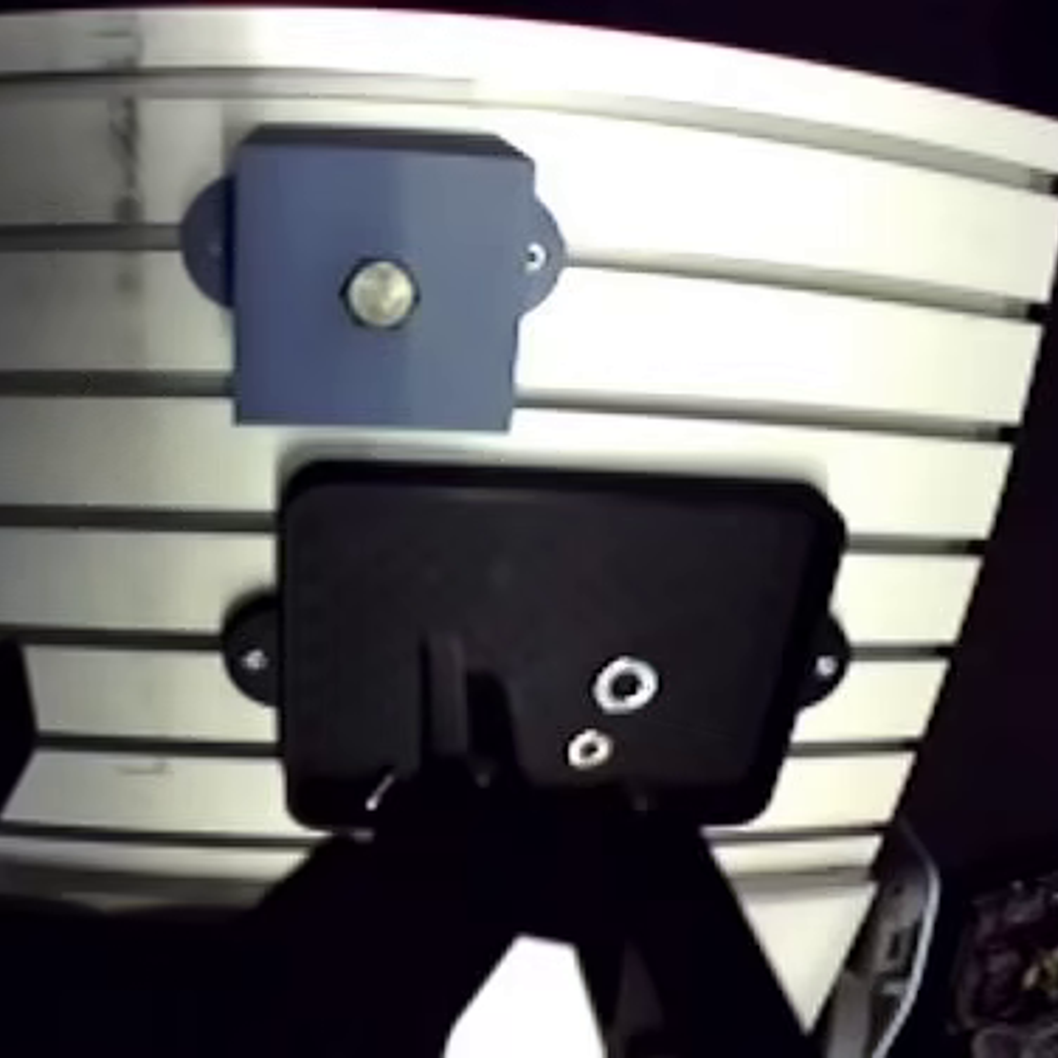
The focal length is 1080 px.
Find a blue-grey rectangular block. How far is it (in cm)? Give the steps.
Position in the image: (353, 195)
Edges: (234, 273), (524, 285)
Apparent span = √((524 − 234)² + (285 − 273)²) = 290 px
True span ≈ 7.4 cm
Distance = focal length × true span ÷ apparent span = 1080 × 7.4 ÷ 290 = 27.6 cm
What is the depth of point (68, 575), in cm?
37.9
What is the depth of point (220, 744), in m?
0.422
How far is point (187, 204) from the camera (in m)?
0.320
